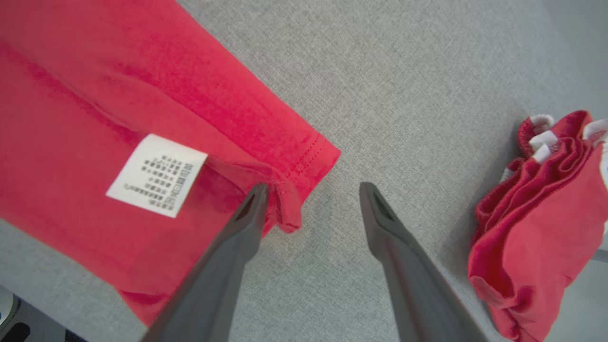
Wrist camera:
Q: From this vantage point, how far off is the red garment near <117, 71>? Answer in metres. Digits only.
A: 0.104
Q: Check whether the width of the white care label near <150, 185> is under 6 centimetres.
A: Yes
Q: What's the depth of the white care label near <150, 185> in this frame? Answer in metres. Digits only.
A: 0.091
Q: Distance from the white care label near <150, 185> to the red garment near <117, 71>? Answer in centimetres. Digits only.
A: 5.9
